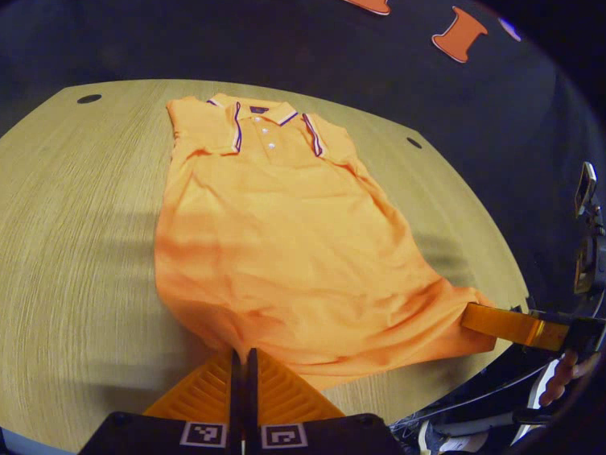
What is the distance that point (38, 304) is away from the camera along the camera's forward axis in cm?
11.9

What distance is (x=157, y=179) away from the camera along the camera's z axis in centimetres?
26.2

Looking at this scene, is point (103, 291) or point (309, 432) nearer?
point (309, 432)

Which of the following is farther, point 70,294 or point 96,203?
point 96,203

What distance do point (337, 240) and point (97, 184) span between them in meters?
0.287

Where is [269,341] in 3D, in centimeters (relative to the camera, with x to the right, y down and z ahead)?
(-2.2, 9.7, 17.4)

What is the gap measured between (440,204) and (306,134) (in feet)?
0.996

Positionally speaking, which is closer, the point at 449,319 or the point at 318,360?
the point at 318,360

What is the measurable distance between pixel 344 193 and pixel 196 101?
0.334 metres

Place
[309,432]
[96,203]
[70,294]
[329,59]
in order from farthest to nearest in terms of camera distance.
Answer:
[329,59]
[96,203]
[70,294]
[309,432]

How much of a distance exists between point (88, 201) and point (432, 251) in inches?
17.86

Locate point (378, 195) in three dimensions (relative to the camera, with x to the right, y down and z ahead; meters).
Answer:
(0.114, -0.055, 0.370)

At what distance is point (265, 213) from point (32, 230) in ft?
0.852

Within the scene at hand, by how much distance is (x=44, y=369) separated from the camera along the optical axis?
3.51 inches

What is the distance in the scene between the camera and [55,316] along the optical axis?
0.403ft

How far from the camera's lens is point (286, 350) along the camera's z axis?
17.5 cm

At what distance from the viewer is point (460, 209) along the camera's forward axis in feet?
1.678

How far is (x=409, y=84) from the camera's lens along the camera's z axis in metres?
0.624

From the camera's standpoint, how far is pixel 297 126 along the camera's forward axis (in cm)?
45.8

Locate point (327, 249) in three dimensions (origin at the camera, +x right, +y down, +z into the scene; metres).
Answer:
(0.026, 0.025, 0.267)

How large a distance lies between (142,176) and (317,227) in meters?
0.216

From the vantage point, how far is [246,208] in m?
0.265

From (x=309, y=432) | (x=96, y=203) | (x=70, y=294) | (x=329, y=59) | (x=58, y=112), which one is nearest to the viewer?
(x=309, y=432)
